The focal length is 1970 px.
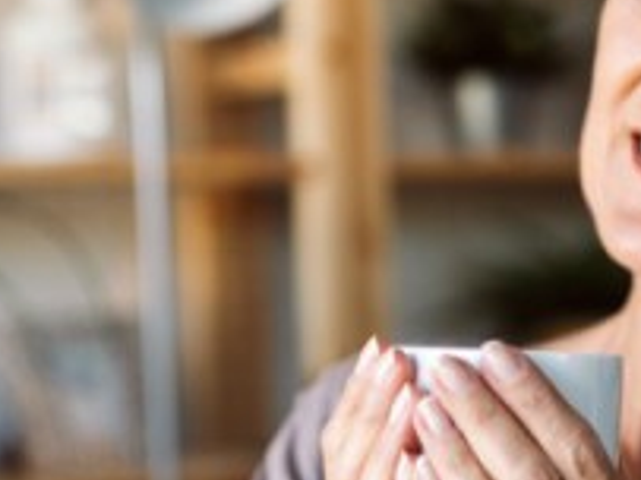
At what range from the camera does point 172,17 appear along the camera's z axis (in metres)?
2.91

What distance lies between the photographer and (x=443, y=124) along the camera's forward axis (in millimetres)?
3846

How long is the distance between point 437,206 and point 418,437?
119 inches

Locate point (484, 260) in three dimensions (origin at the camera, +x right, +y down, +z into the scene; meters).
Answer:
(0.33, 0.04, 3.96)

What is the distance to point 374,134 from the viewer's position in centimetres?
347

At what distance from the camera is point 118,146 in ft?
11.1

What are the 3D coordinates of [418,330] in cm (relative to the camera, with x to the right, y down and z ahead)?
(19, 18, 391)

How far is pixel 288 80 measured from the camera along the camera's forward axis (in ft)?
11.4

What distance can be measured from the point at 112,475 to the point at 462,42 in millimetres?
1018

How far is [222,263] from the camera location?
12.1 feet

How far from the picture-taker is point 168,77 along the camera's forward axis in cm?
364

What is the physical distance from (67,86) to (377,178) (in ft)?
1.83

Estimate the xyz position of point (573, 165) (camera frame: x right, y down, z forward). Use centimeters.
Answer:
(48, -14, 376)

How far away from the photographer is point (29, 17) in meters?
3.33

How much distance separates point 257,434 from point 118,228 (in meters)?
0.50

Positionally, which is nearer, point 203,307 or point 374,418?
point 374,418

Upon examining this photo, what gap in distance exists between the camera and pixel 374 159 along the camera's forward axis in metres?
3.47

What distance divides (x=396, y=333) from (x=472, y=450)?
292 cm

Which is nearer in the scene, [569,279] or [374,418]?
[374,418]

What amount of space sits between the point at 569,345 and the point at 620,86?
0.27 metres
